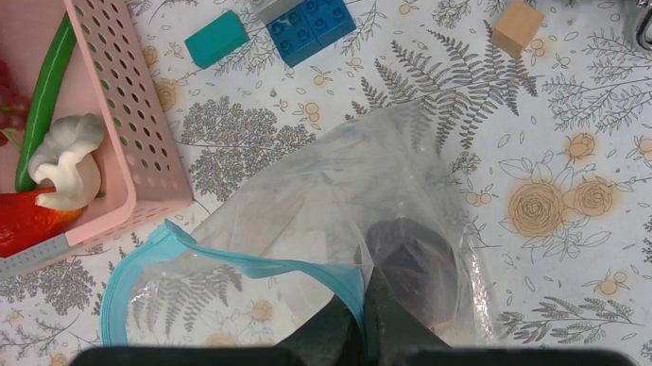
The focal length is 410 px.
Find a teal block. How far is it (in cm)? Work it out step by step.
Position in the image: (220, 38)
Edges: (192, 57), (241, 23)
Span in pixels = √((241 − 192)² + (57 − 23)²) = 60 px
True span ≈ 5.1 cm
Depth = focal length × true span ÷ span in pixels = 410 × 5.1 ÷ 60 = 34.9 cm
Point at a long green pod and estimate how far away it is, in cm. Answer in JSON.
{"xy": [61, 47], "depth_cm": 36.5}
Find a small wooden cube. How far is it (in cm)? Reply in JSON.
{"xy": [515, 29], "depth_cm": 28.7}
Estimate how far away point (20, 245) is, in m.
0.342
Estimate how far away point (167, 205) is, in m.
0.327
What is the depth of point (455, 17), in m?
0.317
